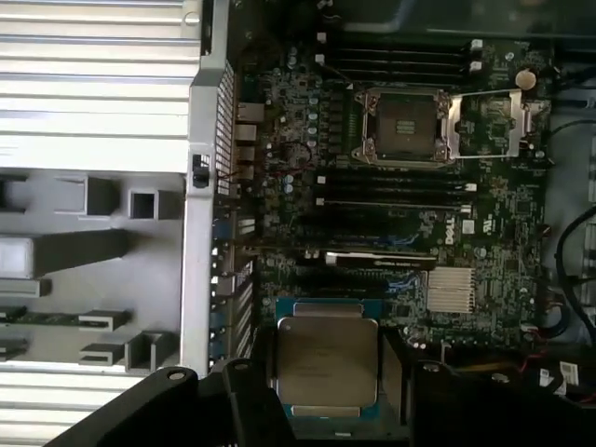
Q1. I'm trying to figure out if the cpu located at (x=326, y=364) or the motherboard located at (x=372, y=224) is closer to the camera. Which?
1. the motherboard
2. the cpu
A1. 2

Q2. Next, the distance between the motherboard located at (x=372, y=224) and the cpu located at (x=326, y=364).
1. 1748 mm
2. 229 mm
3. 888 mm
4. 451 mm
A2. 2

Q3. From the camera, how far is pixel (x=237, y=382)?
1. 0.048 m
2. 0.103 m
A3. 2

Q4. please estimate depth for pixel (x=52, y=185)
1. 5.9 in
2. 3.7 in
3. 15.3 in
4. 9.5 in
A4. 3

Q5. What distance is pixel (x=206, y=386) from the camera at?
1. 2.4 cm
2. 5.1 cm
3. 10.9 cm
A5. 3

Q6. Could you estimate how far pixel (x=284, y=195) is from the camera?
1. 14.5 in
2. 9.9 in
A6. 1

